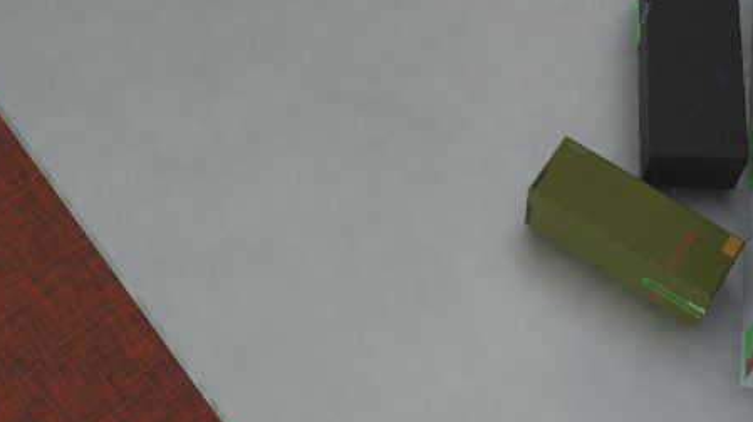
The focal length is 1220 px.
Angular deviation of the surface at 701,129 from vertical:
90°
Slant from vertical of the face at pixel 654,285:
0°
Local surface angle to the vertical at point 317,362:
90°
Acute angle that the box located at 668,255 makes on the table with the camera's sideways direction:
36°
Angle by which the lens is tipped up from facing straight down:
23°
